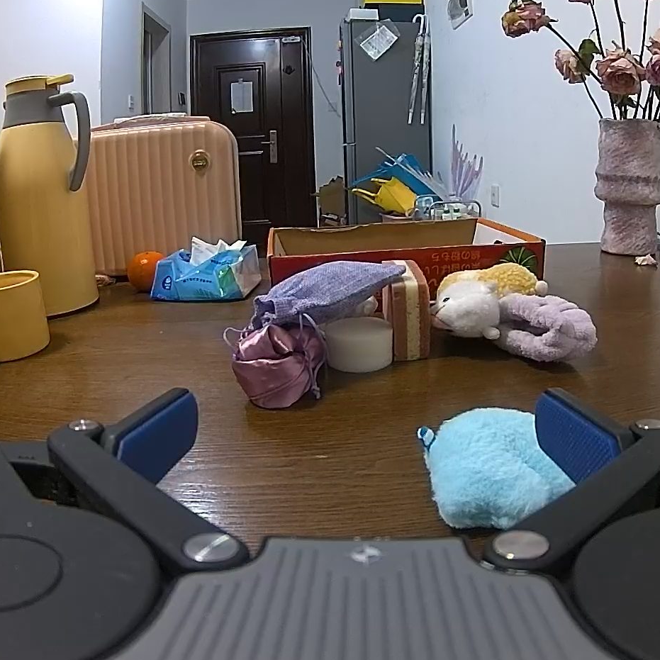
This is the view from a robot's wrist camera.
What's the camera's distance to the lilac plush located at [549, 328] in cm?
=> About 42 centimetres.
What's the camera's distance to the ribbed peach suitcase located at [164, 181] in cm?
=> About 76 centimetres.
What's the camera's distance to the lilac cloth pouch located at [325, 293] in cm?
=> About 42 centimetres.
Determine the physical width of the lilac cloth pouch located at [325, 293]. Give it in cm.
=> About 5 centimetres.
